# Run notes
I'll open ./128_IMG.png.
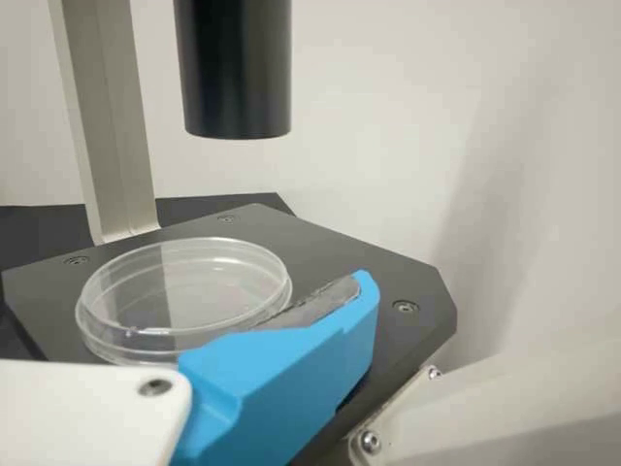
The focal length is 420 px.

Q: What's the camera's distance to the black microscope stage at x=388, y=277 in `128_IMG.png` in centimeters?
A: Approximately 21.1 cm.
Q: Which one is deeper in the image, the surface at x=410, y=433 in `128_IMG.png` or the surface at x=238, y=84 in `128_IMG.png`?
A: The surface at x=238, y=84 in `128_IMG.png`.
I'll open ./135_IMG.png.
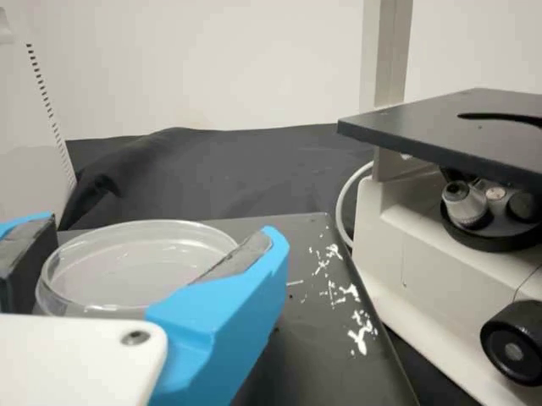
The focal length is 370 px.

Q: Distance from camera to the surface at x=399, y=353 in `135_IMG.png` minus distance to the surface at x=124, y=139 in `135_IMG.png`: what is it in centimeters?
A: Approximately -66.0 cm.
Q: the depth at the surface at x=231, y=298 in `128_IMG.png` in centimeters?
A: Approximately 18.9 cm.
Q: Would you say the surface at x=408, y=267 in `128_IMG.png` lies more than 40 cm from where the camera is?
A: No.
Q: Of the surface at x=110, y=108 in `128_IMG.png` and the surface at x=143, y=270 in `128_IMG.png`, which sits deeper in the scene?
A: The surface at x=110, y=108 in `128_IMG.png`.
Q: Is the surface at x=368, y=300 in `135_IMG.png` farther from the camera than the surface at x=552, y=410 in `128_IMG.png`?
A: Yes.
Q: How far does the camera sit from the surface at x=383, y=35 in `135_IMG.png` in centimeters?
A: Approximately 34.0 cm.
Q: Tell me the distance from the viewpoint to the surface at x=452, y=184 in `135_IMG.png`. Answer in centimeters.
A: Approximately 24.1 cm.
